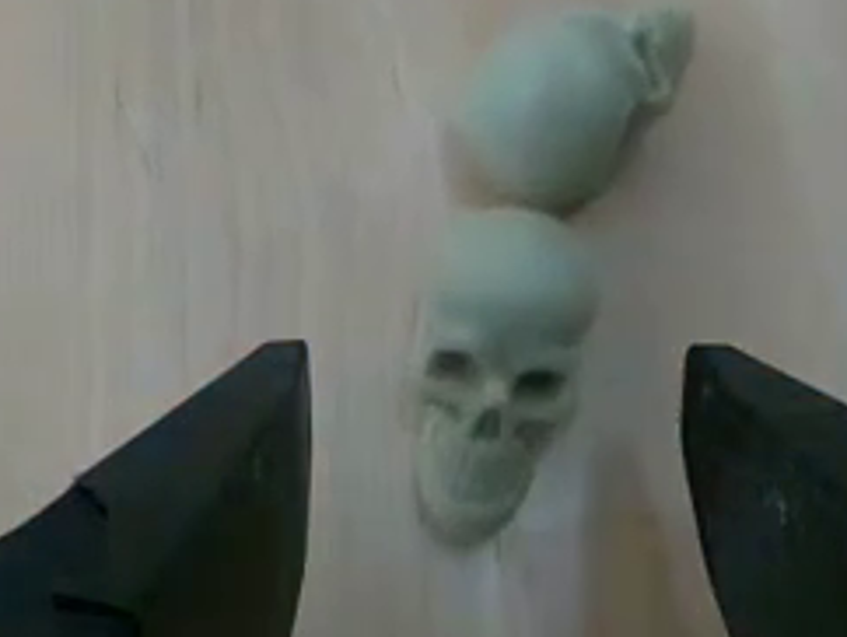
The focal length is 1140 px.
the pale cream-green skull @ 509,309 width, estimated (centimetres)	1.7
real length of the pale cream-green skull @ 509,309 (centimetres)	3.6
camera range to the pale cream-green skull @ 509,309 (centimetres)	12.0
